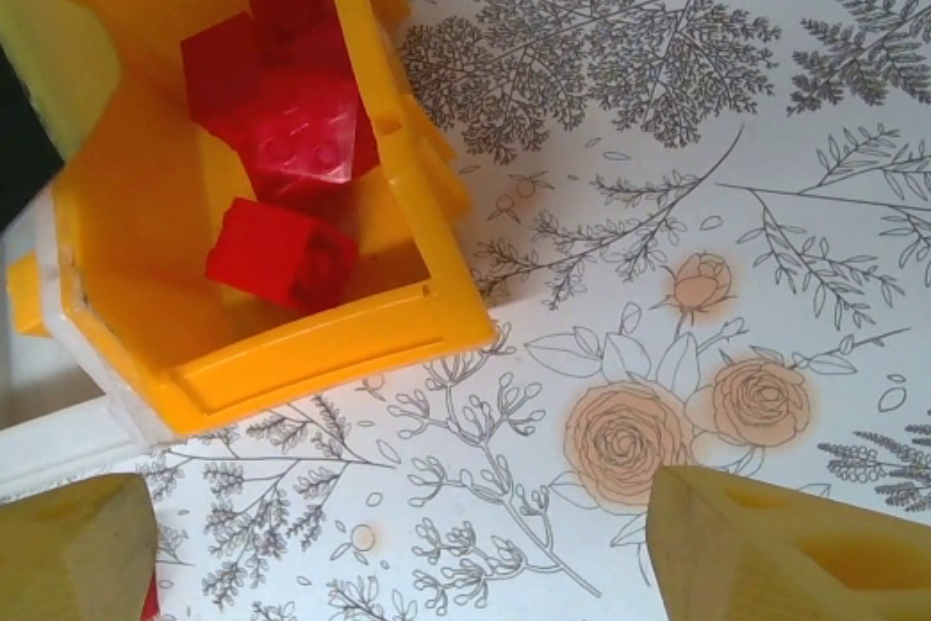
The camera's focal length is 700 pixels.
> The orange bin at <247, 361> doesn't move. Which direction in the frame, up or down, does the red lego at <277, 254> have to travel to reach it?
Down.
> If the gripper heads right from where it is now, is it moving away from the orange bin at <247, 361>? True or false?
True.
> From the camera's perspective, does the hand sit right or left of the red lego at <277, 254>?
Right.
